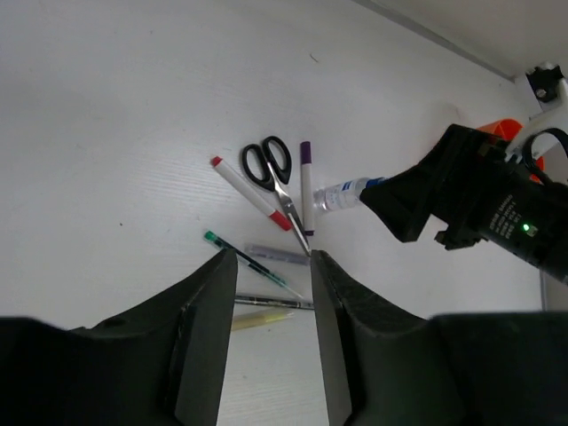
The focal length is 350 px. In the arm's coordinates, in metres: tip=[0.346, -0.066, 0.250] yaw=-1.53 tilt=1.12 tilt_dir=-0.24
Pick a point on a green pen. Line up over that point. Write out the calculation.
Green pen: pixel (211, 237)
Spot straight below the gripper: (165, 266)
Gap right in the image ≈ 0.045 m
Gap up in the image ≈ 0.031 m
Image right, in the arm's axes = (cos(yaw), sin(yaw)) = (cos(-1.53), sin(-1.53)) = (0.041, -0.999)
Image up, in the arm's axes = (-sin(yaw), cos(yaw)) = (0.999, 0.041)
Move = gap right × image right + gap up × image up = 0.045 × (0.041, -0.999) + 0.031 × (0.999, 0.041) = (0.033, -0.044) m
Target = tip + move = (0.346, -0.066) + (0.033, -0.044) = (0.379, -0.110) m
Length of the move = √(0.033² + (-0.044)²) = 0.055 m
Already lined up (within 0.02 m)? 0.055 ≥ 0.02, so no
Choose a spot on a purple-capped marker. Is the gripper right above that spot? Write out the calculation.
Purple-capped marker: pixel (304, 146)
Spot straight below the gripper: (165, 266)
Gap right in the image ≈ 0.164 m
Gap up in the image ≈ 0.153 m
Image right, in the arm's axes = (cos(yaw), sin(yaw)) = (cos(-1.53), sin(-1.53)) = (0.041, -0.999)
Image up, in the arm's axes = (-sin(yaw), cos(yaw)) = (0.999, 0.041)
Move = gap right × image right + gap up × image up = 0.164 × (0.041, -0.999) + 0.153 × (0.999, 0.041) = (0.160, -0.158) m
Target = tip + move = (0.346, -0.066) + (0.160, -0.158) = (0.506, -0.224) m
Length of the move = √(0.160² + (-0.158)²) = 0.225 m
Lined up (within 0.02 m)? 0.225 ≥ 0.02, so no
